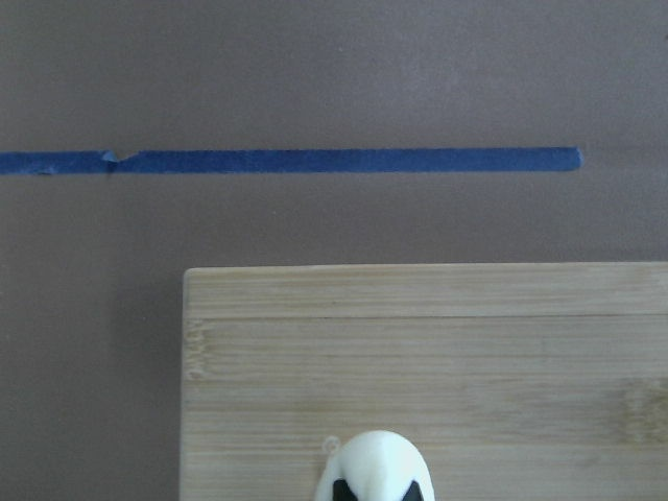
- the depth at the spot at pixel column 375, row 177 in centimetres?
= 20.4
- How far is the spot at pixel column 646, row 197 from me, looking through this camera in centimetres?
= 19.9
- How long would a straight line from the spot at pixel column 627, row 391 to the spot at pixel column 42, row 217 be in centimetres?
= 24.3
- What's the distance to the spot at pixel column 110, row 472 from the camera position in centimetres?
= 19.7
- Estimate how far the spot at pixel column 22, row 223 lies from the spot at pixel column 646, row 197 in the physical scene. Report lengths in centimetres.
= 26.3
